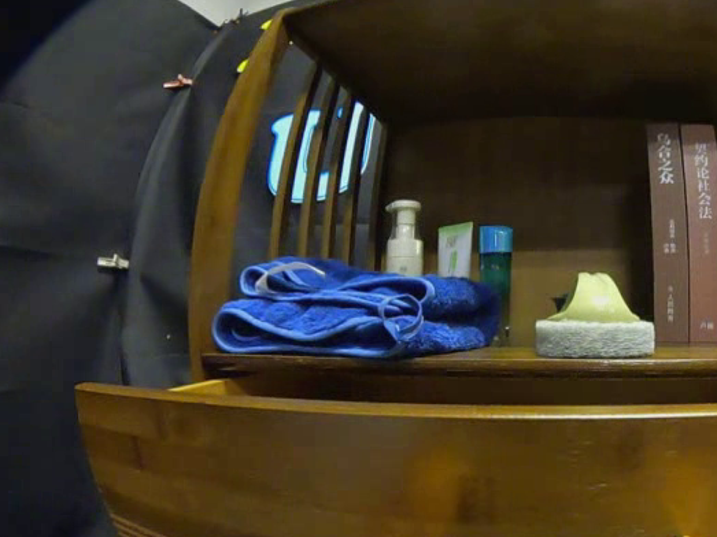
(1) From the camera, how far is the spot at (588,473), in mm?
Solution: Approximately 108 mm.
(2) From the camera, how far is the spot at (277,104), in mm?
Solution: Approximately 1249 mm.
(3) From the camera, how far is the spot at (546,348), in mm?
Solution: Approximately 233 mm.
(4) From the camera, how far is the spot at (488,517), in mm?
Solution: Approximately 119 mm.
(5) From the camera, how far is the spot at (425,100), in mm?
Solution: Approximately 595 mm.
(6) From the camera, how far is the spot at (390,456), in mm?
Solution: Approximately 137 mm.
